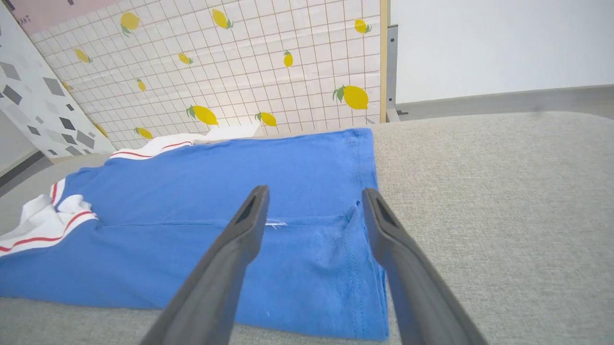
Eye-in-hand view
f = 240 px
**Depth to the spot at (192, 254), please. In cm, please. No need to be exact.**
21 cm

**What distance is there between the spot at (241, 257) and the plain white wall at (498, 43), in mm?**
1093 mm

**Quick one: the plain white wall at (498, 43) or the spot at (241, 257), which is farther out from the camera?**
the plain white wall at (498, 43)

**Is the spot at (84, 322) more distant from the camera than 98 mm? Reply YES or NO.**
YES

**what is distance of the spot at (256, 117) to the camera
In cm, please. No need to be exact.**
92 cm

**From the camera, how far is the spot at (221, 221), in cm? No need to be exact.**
24 cm

